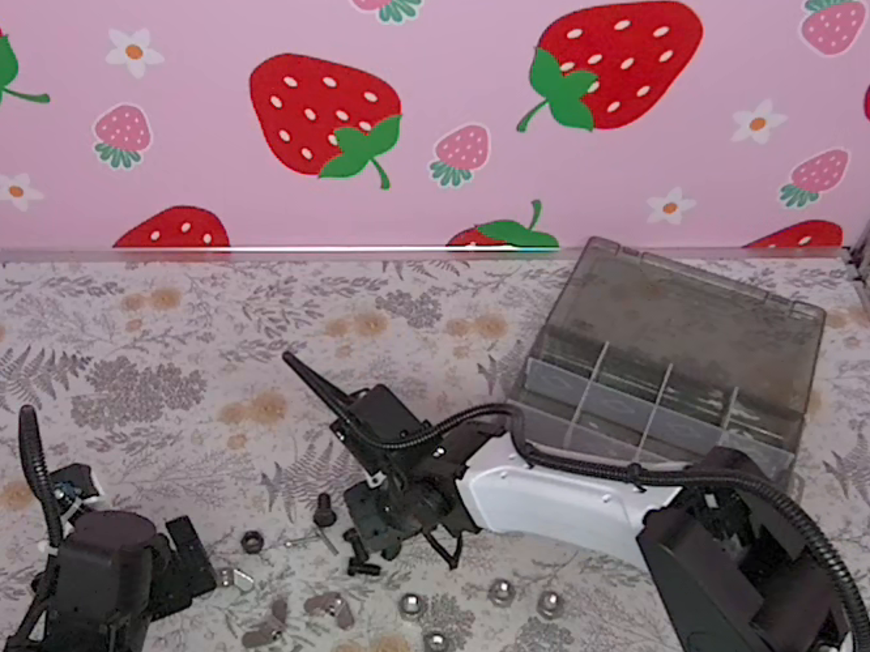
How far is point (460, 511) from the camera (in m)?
0.71
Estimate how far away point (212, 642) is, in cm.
91.2
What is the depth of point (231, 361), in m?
1.13
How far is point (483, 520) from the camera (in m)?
0.71
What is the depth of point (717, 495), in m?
0.60
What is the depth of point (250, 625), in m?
0.92
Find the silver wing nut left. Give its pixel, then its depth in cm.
(265, 630), 90.6 cm
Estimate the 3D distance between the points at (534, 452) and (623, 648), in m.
0.34
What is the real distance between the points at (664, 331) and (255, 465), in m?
0.52
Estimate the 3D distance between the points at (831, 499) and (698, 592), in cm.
56.0
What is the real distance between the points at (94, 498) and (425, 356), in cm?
48.6
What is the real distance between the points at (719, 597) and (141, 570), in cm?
38.4
